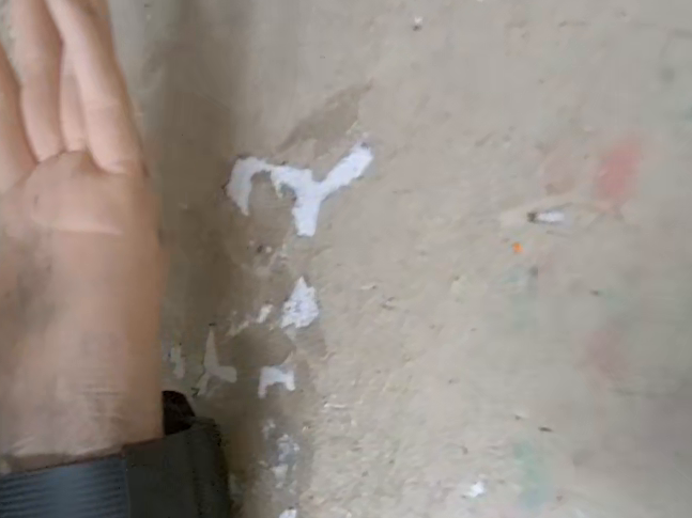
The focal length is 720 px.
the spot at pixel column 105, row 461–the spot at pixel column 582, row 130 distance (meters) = 0.142
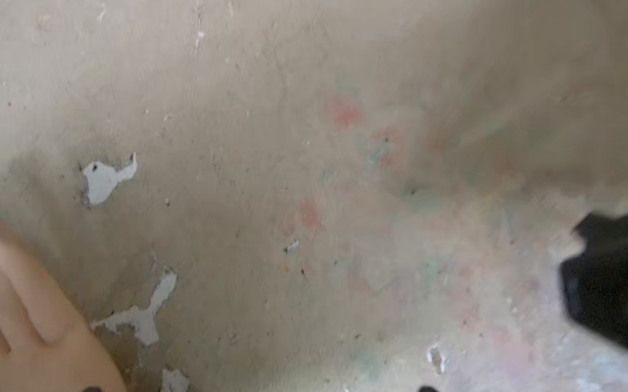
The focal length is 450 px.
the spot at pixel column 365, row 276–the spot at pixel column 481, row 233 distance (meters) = 0.051
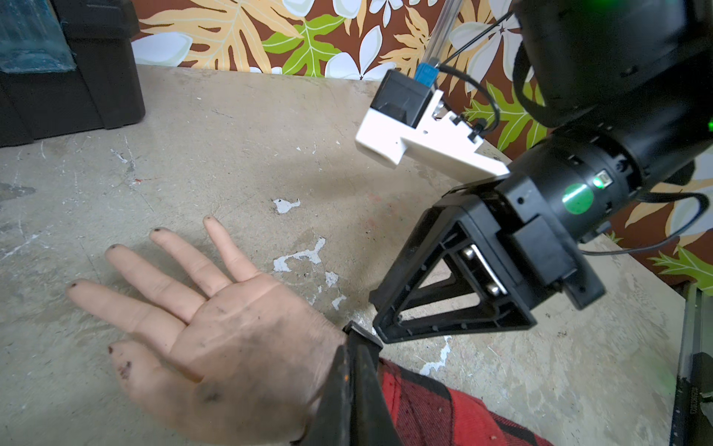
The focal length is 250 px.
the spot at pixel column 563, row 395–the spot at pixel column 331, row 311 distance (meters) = 0.236
